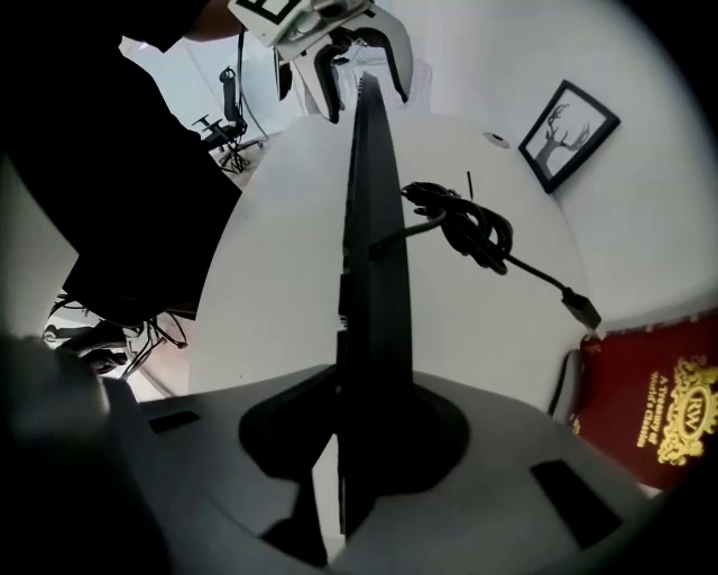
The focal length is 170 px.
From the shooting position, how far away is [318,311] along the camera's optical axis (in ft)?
0.586

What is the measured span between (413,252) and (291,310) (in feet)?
0.511

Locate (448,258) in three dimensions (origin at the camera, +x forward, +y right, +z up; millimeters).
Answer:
(184, 105, 28)

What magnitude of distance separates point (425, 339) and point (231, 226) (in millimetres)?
328

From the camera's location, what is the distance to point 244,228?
0.757 feet

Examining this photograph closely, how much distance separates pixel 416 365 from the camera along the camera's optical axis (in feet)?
0.507

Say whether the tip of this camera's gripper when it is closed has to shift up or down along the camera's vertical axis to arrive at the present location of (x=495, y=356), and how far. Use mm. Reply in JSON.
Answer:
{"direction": "down", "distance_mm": 27}

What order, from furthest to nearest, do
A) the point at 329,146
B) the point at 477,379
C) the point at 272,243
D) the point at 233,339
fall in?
the point at 329,146
the point at 272,243
the point at 233,339
the point at 477,379

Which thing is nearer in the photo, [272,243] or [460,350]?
[460,350]

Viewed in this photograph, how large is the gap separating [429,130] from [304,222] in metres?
0.341

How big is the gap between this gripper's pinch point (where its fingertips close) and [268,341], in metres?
0.116

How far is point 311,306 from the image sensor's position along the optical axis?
18.1cm

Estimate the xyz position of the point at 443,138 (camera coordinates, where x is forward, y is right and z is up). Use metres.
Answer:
(0.265, 0.176, 0.297)

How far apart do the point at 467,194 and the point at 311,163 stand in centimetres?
26.7

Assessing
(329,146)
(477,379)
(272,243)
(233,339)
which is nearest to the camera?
(477,379)

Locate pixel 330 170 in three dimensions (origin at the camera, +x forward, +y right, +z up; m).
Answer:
(0.251, -0.047, 0.188)

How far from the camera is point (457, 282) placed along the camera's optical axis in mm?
175

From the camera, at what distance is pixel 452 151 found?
24.9 centimetres

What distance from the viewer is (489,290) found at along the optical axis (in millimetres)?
168

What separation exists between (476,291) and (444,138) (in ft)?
1.069

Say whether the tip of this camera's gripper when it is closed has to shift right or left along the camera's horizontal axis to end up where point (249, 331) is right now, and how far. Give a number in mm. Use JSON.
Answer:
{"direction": "left", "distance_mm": 123}

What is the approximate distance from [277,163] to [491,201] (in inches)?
15.36

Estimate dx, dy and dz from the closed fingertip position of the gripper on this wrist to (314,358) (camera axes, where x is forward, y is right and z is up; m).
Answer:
(0.057, -0.038, -0.025)

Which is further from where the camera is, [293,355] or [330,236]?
[330,236]

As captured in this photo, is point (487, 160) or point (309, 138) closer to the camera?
point (487, 160)

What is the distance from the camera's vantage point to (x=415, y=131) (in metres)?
0.278

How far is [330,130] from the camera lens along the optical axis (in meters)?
0.303
